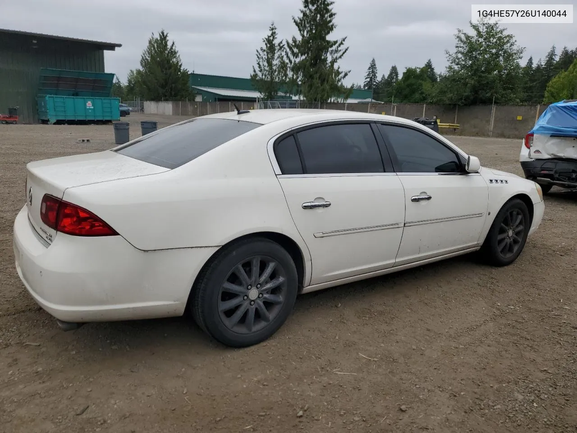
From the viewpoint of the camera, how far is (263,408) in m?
2.45

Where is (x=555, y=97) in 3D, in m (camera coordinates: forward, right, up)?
(55.03, 31.81, 14.20)

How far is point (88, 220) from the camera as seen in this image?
7.95 feet

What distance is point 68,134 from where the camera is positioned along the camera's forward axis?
67.9 ft

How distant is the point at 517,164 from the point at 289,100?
2942 cm

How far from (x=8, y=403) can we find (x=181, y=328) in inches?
43.7

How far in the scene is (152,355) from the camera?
2898mm

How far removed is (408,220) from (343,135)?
0.85 metres

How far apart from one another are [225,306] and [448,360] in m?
1.46

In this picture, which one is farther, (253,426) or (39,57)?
(39,57)

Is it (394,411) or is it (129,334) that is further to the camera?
(129,334)

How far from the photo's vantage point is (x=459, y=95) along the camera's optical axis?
33.3 m

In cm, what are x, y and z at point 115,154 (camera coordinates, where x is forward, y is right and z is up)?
(345, -129, 46)

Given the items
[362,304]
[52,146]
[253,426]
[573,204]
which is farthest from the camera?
[52,146]

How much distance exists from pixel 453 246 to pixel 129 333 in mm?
2785

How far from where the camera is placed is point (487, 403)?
2545mm

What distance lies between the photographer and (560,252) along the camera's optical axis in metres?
5.21

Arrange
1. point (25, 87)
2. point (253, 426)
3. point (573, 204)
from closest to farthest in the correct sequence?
point (253, 426), point (573, 204), point (25, 87)

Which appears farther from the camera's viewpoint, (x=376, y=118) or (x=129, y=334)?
(x=376, y=118)

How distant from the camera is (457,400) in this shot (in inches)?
101

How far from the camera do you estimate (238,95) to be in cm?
6012

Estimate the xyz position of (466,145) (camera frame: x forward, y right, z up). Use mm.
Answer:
(22312, 8609, 3450)

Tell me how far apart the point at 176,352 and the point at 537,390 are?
2169 mm
